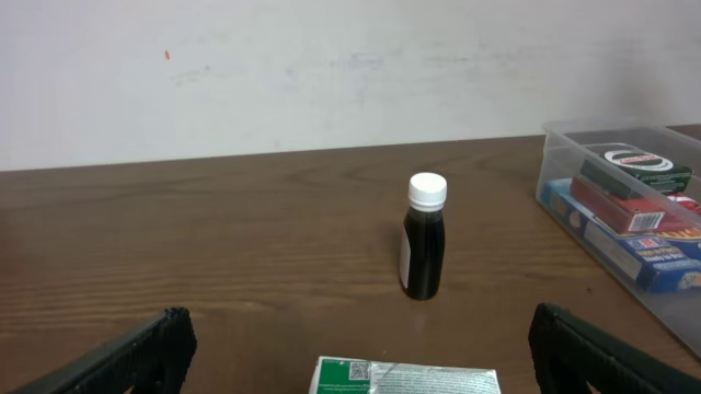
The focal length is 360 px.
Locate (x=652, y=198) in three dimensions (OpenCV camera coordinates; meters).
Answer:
(0.238, 0.001, 0.280)

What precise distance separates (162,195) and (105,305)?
20.4cm

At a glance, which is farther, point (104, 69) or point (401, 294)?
point (104, 69)

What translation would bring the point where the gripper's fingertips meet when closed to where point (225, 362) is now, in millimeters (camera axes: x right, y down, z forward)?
(-98, 94, 179)

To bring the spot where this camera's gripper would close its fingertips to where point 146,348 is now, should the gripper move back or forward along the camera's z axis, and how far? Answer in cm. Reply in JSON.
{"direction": "back", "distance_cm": 2.0}

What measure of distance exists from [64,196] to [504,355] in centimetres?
59.2

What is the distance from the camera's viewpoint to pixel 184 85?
54.0cm

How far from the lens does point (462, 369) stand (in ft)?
0.771

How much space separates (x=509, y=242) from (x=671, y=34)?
0.514m

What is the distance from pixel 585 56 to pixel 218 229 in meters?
0.630

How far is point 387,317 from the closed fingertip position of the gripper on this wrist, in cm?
22.5

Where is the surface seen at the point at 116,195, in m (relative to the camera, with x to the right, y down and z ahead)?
(-0.335, -0.004, 0.500)

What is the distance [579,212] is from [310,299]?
0.295m

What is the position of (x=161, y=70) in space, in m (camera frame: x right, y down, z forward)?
(-0.285, -0.189, 0.525)

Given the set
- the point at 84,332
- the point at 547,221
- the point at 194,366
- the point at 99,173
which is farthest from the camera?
the point at 99,173

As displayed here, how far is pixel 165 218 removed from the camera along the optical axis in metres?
0.448

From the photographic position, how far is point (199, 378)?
263 millimetres

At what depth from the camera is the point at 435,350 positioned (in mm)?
277

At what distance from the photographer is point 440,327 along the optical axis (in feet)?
0.973

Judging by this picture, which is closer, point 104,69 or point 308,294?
point 308,294

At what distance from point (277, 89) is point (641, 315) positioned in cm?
52.1

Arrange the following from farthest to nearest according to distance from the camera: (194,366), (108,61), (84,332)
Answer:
(108,61)
(84,332)
(194,366)

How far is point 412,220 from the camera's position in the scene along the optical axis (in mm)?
292

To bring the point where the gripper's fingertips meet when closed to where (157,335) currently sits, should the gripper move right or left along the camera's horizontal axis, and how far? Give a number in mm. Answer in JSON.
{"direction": "left", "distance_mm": 43}

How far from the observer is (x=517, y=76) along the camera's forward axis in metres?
0.587

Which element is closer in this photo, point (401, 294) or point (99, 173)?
point (401, 294)

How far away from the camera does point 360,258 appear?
0.374 meters
